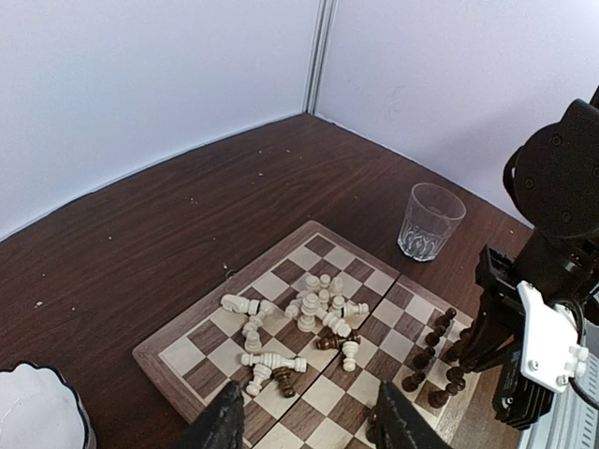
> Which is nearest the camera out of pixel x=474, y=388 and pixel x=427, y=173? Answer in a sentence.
Pretty sure it's pixel x=474, y=388.
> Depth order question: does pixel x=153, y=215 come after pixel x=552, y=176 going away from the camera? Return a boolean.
True
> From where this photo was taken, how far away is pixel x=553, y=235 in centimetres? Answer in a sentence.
That's 12.2 centimetres.
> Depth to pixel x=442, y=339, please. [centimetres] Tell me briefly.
Depth: 31.6 centimetres.
